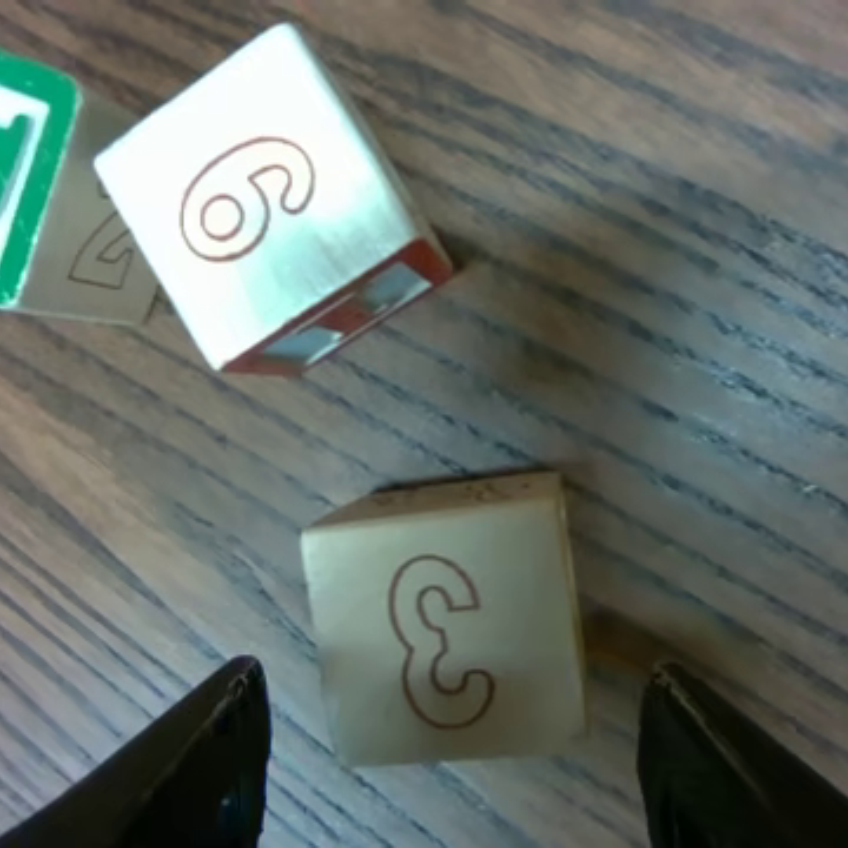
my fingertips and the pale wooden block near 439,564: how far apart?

about 2.1cm

